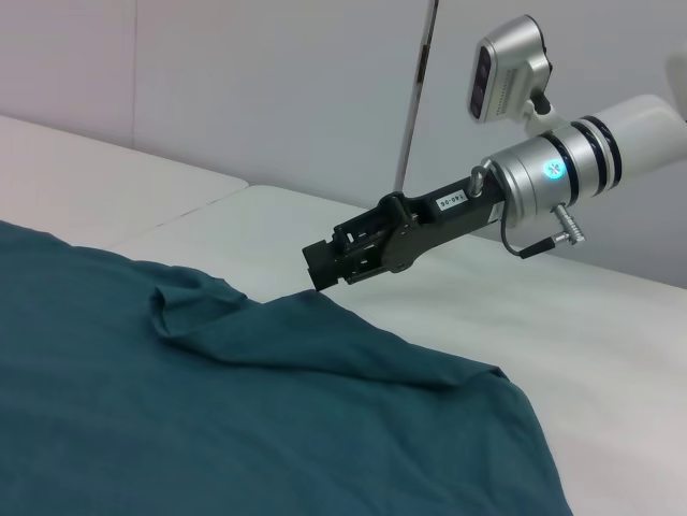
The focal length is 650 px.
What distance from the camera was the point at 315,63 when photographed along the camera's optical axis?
0.782m

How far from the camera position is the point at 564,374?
1.647 feet

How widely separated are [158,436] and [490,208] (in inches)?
10.34

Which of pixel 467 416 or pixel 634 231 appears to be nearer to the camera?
pixel 467 416

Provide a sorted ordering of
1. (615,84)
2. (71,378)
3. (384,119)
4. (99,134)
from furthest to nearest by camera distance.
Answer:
1. (99,134)
2. (384,119)
3. (615,84)
4. (71,378)

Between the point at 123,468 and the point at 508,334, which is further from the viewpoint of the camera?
the point at 508,334

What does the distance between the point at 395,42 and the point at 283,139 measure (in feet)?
0.619

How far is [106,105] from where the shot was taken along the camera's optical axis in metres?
0.918

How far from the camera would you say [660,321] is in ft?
2.050

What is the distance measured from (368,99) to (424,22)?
0.106 metres

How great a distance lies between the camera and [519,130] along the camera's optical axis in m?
0.724

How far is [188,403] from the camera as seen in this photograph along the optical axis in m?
0.393

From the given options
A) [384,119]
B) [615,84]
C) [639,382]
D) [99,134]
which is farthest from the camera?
[99,134]

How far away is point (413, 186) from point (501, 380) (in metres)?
0.389

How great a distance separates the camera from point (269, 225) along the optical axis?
28.34 inches

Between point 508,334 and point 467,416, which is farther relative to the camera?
point 508,334

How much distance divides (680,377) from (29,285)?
51.0 centimetres

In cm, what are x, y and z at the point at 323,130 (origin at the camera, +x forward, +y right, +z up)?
(81.1, -1.6, 16.3)

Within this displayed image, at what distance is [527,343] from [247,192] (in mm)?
416

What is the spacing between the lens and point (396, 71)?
0.748 metres

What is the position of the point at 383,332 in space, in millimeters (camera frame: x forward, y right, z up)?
(478, 35, -51)

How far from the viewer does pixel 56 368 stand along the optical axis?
0.406 meters

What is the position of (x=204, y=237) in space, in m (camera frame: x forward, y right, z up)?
(0.656, -0.132, 0.026)
